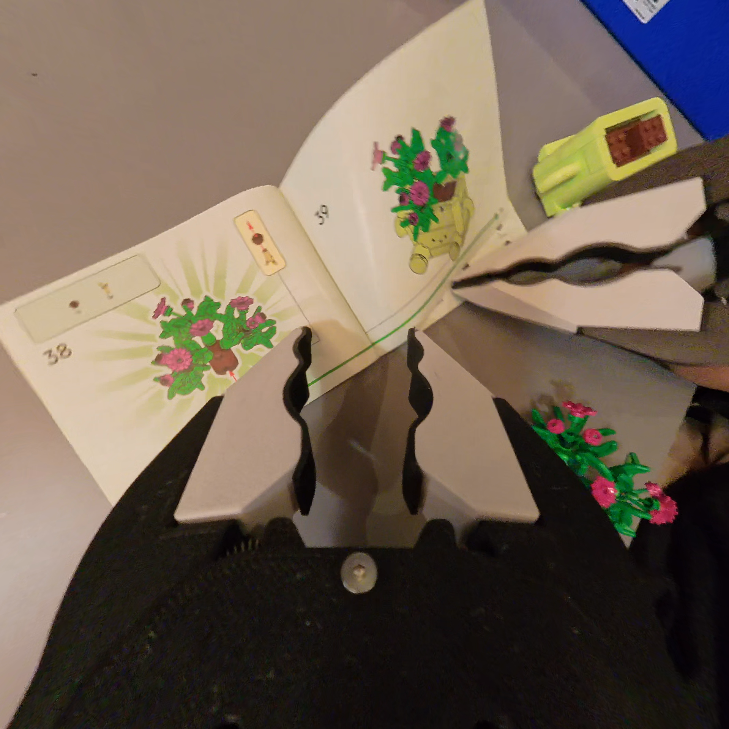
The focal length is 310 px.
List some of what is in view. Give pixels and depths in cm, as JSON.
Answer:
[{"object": "open instruction booklet", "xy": [244, 300], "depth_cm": 15.3}, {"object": "lime lego planter", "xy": [584, 158], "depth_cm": 17.4}, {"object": "grey table", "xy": [138, 98], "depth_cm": 15.0}]

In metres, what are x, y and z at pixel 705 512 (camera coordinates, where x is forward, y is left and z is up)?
(0.239, -0.266, -0.115)

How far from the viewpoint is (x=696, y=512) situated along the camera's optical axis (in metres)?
0.242

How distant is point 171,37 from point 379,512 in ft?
0.879

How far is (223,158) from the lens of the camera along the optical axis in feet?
0.518

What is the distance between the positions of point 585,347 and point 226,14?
288mm

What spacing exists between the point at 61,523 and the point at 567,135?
36.9 centimetres

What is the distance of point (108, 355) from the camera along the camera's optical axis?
0.440ft

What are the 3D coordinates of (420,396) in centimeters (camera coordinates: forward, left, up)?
(10.7, -2.0, -1.1)

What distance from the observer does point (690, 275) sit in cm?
13.8

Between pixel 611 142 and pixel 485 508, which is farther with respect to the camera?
pixel 611 142

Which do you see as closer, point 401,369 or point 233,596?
point 233,596

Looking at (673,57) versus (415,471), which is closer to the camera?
(415,471)

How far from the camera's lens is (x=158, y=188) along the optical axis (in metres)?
0.148

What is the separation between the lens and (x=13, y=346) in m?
0.127

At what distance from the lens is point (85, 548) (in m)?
0.127

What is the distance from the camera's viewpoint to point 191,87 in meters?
0.157

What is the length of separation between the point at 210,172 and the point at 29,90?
8.0 cm
